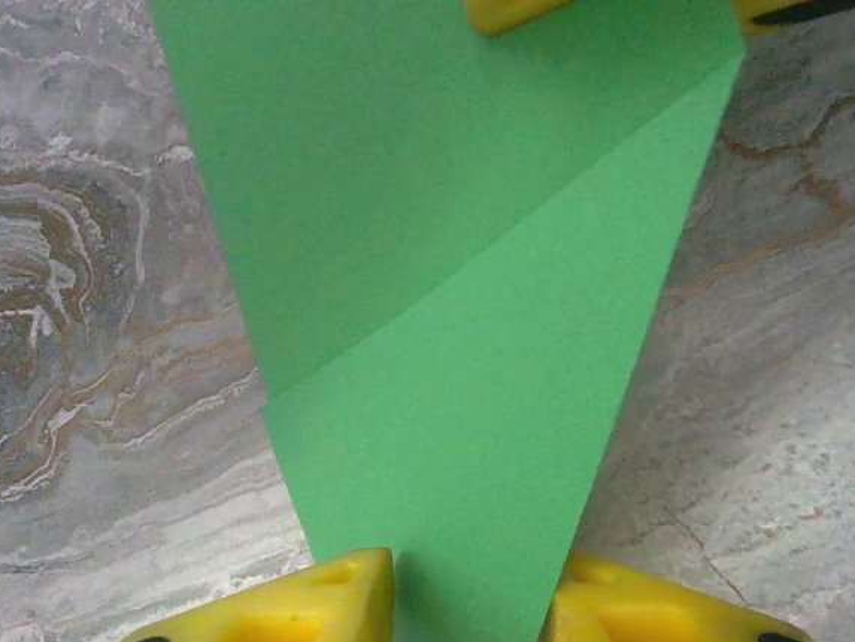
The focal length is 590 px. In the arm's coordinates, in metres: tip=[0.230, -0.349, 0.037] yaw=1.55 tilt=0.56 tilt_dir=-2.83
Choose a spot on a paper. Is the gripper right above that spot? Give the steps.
Paper: pixel (451, 205)
Spot straight below the gripper: (458, 579)
Gap right in the picture ≈ -0.002 m
Gap up in the picture ≈ 0.063 m
Picture right, in the arm's axes = (cos(yaw), sin(yaw)) = (cos(1.55), sin(1.55)) = (0.021, 1.000)
Picture up, in the arm's axes = (-sin(yaw), cos(yaw)) = (-1.000, 0.021)
Move = gap right × picture right + gap up × picture up = -0.002 × (0.021, 1.000) + 0.063 × (-1.000, 0.021) = (-0.063, -0.001) m
New position = tip + move = (0.230, -0.349) + (-0.063, -0.001) = (0.167, -0.350) m
Length of the move = √((-0.063)² + (-0.001)²) = 0.063 m
Lined up (within 0.02 m)? 0.063 ≥ 0.02, so no
